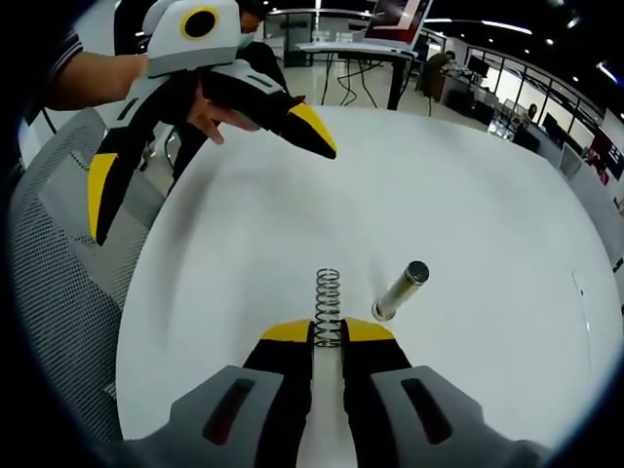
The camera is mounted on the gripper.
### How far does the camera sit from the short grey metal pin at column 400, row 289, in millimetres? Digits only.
92

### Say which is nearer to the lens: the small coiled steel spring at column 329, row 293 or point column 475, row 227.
small coiled steel spring at column 329, row 293

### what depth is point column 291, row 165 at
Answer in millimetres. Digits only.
233

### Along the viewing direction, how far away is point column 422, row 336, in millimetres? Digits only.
114

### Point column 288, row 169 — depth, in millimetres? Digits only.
228

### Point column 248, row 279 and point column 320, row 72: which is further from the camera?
point column 320, row 72

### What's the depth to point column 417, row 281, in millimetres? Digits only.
80

